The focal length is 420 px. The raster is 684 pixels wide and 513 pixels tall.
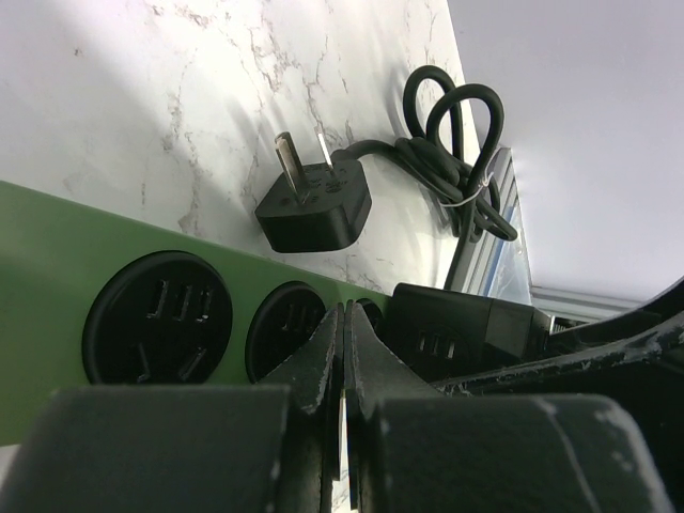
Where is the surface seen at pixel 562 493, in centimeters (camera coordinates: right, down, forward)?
(1.5, 1.6, 2.9)

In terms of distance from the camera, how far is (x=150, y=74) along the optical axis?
0.12 m

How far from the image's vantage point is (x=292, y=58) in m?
0.16

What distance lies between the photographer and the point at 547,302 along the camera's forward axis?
646mm

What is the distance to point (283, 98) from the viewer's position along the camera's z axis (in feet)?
0.52

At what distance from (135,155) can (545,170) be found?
1.439 feet

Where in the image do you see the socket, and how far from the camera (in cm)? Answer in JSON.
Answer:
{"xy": [64, 241], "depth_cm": 7.6}

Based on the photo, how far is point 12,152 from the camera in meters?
0.09

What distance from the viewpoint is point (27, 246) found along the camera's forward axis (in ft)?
0.23

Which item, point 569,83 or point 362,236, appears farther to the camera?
point 569,83

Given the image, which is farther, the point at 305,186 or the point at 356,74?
the point at 356,74

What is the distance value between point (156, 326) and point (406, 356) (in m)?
0.11

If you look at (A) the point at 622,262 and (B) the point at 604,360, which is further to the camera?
(A) the point at 622,262

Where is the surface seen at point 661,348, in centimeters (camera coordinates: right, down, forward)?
(8.0, 2.3, 10.5)

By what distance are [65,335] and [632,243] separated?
578 millimetres

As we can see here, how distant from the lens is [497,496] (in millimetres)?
29

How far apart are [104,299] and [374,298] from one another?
0.11 meters

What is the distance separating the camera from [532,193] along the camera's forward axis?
19.29 inches

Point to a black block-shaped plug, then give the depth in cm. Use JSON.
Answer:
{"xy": [316, 208], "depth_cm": 13.8}
